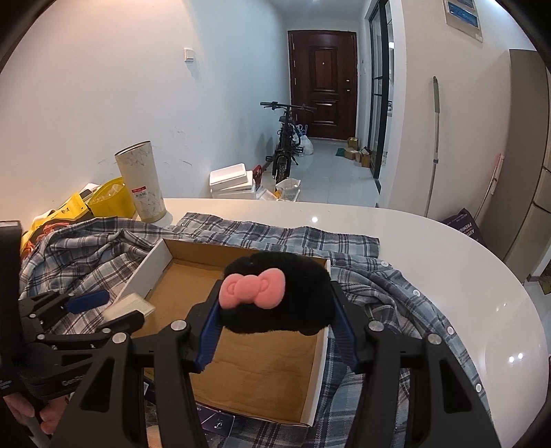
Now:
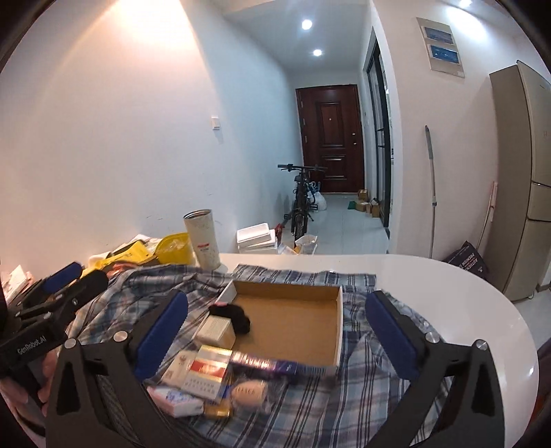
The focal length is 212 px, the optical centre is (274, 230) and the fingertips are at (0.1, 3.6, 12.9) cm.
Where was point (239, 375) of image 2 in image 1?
[150, 408]
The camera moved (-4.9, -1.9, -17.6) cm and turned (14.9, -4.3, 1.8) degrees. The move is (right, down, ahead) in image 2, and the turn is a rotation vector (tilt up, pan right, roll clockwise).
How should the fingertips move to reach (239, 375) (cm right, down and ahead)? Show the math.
In image 1: (150, 408)
Lens distortion: too large to triangulate
Depth by eye ≈ 24.9 cm
Right of the camera ≈ -5.0 cm
Down from the camera ≈ 20.9 cm
Offset = (right, down, depth) - fingertips = (-5.0, 20.9, 24.9) - (0.1, 3.6, 12.9) = (-5.1, 17.3, 12.0) cm
Between the fingers? no
